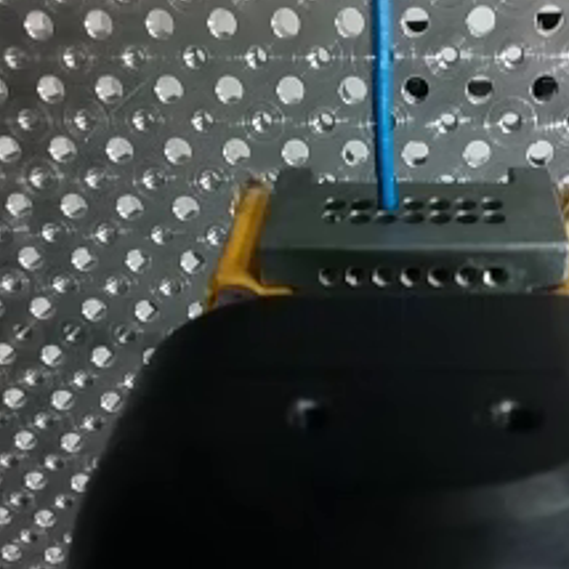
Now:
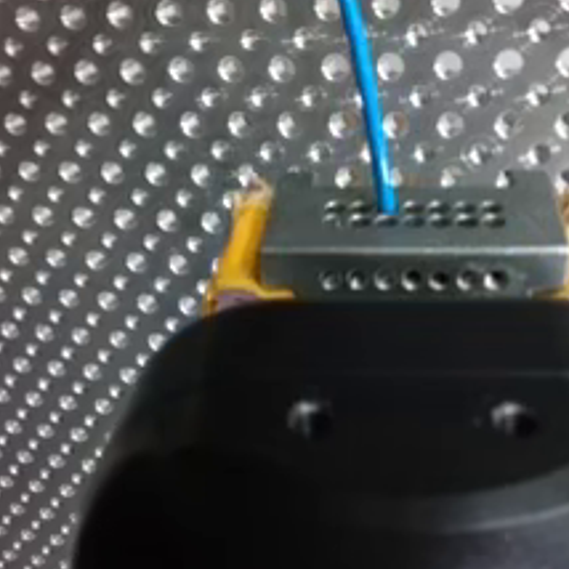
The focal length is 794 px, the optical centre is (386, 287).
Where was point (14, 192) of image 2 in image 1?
out of view
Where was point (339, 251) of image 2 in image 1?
moved
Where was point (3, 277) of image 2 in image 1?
out of view
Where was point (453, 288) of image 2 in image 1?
moved
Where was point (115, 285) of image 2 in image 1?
out of view
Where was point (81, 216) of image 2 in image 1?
out of view
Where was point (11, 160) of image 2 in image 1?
out of view
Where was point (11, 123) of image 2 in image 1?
out of view
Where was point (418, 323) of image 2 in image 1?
on the gripper
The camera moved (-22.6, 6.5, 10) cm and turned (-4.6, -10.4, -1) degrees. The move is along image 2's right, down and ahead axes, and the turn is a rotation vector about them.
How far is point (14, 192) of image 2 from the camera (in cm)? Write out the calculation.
In image 1: out of view, so can't triangulate
Depth ≈ 34.5 cm
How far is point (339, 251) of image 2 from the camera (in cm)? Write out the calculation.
In image 1: it moved, so can't triangulate
Depth ≈ 11.0 cm
